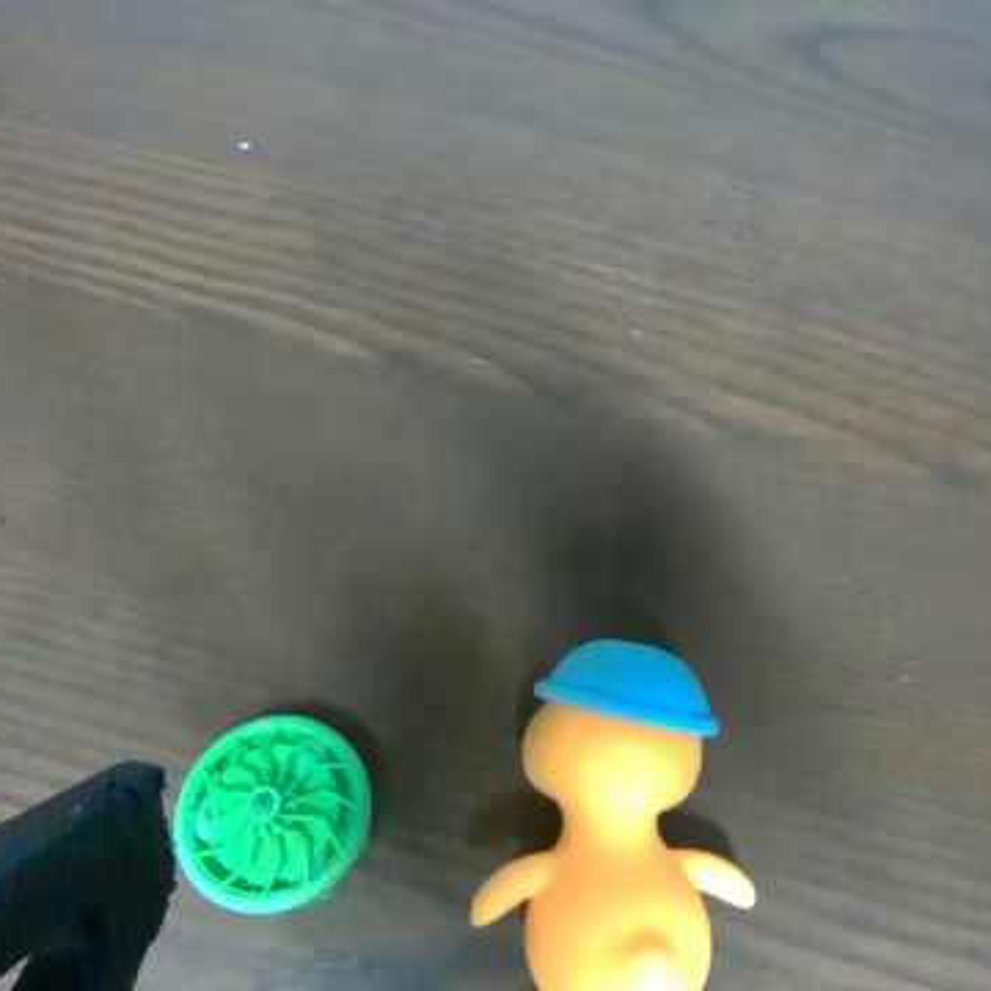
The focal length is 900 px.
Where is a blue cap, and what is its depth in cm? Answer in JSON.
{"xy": [623, 678], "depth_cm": 25.1}
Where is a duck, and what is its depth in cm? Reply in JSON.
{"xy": [617, 931], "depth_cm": 21.9}
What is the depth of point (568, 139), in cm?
40.8
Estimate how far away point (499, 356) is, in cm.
35.0
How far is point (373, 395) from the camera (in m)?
0.335
